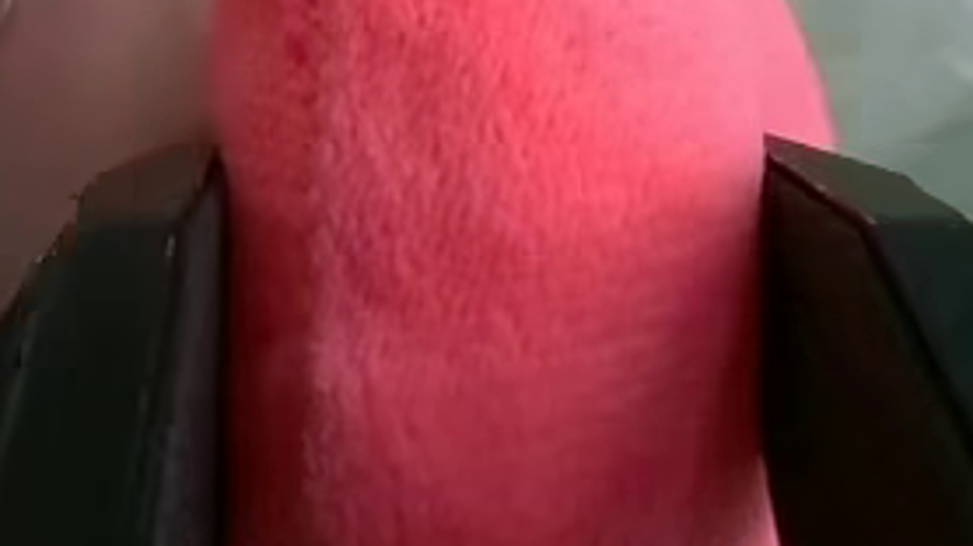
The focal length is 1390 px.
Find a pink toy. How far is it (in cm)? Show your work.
Pixel: (481, 365)
Opposite edges: (234, 263), (759, 265)
Apparent size = √((759 − 234)² + (265 − 263)²) = 525 px
Physical size ≈ 3.3 cm
Depth = focal length × physical size / apparent size = 1390 × 3.3 / 525 = 8.7 cm
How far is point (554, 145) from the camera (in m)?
0.082
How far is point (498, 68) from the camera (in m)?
0.082
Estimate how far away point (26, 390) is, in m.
0.073
